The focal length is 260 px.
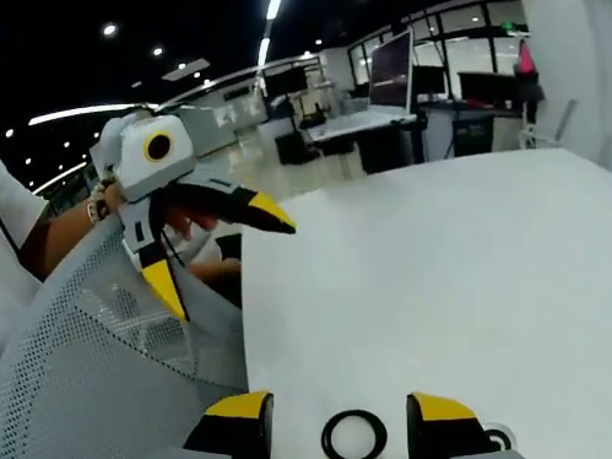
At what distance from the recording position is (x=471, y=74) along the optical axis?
7.593 feet

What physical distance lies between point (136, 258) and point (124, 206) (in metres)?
0.061

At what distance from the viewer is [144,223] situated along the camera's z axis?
0.190 m

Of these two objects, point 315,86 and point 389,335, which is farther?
point 315,86

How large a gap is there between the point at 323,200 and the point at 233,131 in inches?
204.51

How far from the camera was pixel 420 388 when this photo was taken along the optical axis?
0.159 metres

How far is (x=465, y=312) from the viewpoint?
8.14 inches

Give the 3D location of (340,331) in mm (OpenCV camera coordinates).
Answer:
(32, 98, 232)

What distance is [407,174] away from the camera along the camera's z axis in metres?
0.535

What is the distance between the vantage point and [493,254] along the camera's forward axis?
26.1 cm

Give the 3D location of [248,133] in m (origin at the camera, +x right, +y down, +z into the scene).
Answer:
(-1.234, -2.027, 5.086)

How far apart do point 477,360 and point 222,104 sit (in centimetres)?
573.8

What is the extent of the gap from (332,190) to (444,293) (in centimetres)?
35.1

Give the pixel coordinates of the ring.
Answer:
(352, 437)

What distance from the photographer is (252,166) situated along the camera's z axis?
13.976 feet

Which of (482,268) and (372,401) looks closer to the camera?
(372,401)

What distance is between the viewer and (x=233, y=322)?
0.968ft

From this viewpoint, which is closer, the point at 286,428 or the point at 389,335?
the point at 286,428
